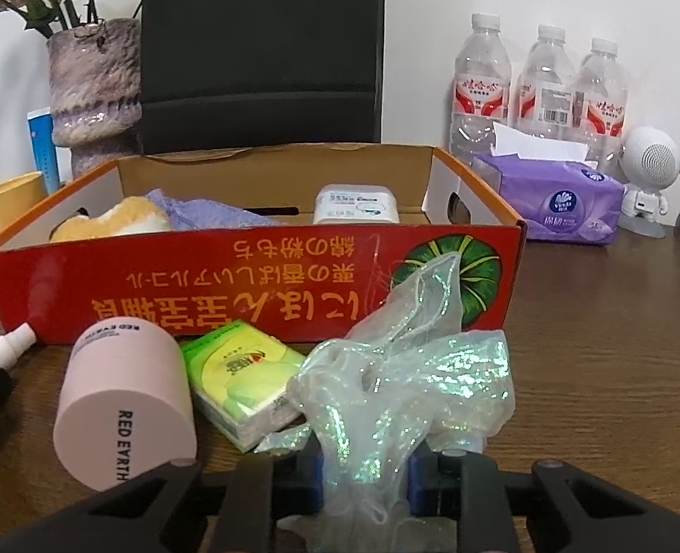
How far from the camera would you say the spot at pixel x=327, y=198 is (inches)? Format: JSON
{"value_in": 13.3}
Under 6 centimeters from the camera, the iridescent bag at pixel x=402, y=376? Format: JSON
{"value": false}
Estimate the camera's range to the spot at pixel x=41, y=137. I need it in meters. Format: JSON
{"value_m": 0.483}
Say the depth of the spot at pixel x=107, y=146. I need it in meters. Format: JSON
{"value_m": 0.477}
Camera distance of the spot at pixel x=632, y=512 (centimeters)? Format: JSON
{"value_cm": 5.9}
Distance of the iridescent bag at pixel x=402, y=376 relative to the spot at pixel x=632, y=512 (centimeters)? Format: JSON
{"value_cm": 8.3}
